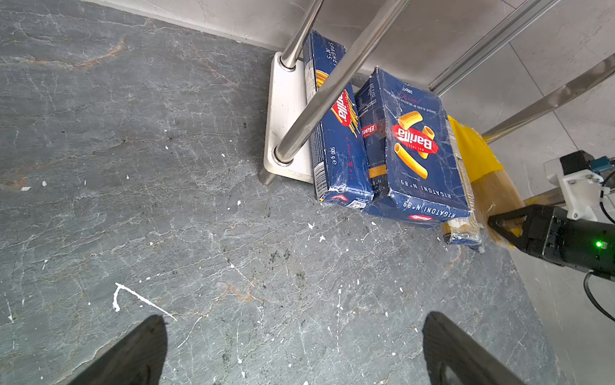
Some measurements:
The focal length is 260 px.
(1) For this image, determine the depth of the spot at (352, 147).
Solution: 34.1 cm.
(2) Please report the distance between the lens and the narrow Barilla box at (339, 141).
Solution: 33.4 cm.
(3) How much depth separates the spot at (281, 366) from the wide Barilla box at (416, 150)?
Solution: 7.1 cm.
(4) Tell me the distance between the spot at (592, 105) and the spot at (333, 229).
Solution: 59.9 cm.
